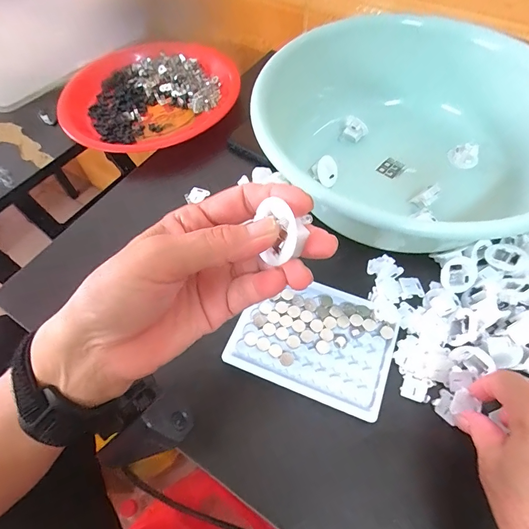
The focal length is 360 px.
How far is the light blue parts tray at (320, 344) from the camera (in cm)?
30.9
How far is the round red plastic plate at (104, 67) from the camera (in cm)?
48.1
